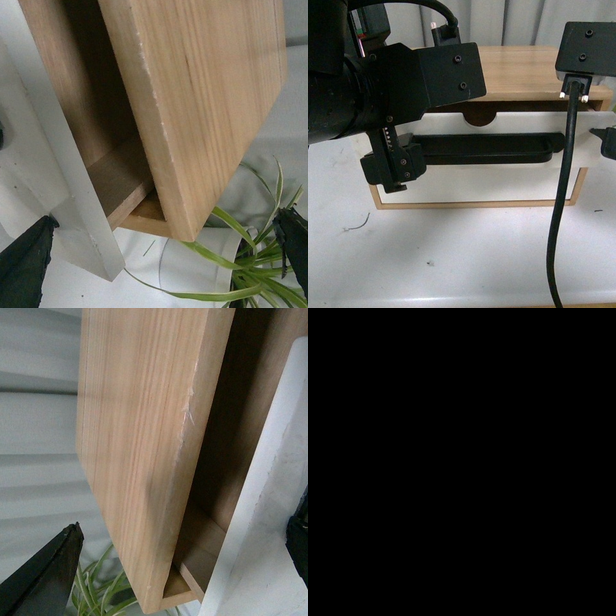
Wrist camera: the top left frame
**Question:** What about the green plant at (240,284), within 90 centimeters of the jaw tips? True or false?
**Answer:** True.

